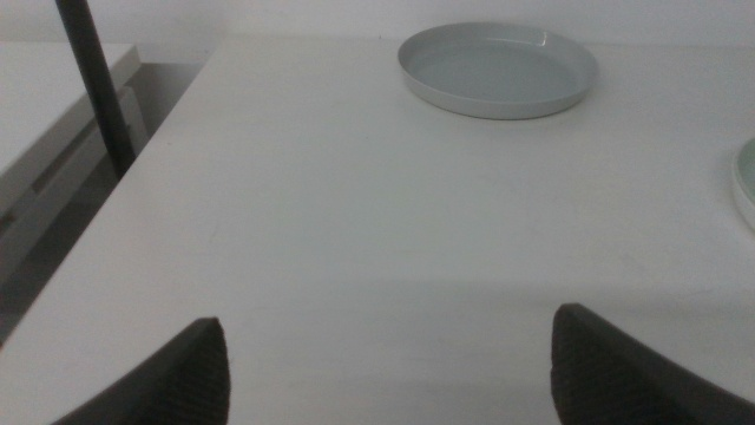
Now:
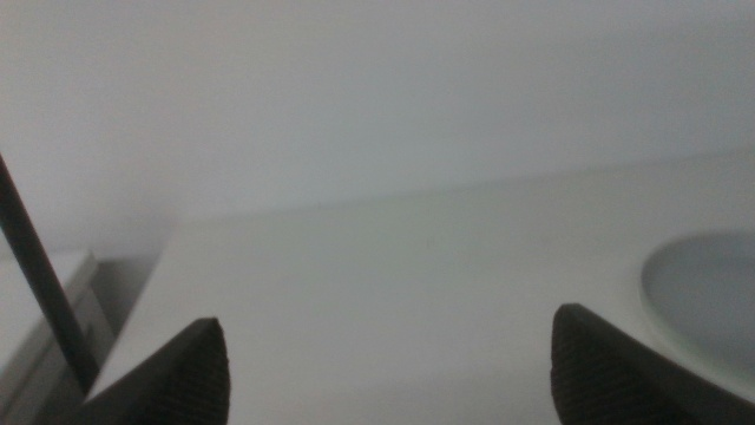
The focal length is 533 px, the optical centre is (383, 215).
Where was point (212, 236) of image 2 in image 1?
[261, 48]
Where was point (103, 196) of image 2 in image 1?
out of view
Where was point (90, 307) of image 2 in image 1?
[130, 104]
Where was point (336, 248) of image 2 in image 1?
[393, 76]
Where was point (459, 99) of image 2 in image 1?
out of view
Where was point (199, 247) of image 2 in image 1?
[247, 55]
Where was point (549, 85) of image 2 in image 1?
out of view
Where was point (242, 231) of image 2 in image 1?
[293, 48]
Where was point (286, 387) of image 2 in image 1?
[326, 191]
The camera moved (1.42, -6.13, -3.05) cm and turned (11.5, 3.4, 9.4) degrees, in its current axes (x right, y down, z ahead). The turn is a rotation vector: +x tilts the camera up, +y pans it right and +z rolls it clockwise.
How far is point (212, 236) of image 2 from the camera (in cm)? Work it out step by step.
In image 1: (261, 48)
Lens distortion: small
With the camera's turn undone = (261, 48) rotated by (-11.5, -3.4, -9.4) degrees = (216, 182)
Disparity in y = 182 - 236 = -54 px
Pixels from centre = 182 - 215 = -33 px
Depth = (focal length × move down - pixels from centre × move ahead) / disparity = (533 × (-6.13) - (-33) × (-3.05)) / (-54) = (-3267.29 - 100.65) / (-54) = -3367.94 / (-54) = 62.4 cm
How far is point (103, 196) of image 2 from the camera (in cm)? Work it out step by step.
In image 1: out of view, so can't triangulate
Depth by eye ≈ 64.6 cm
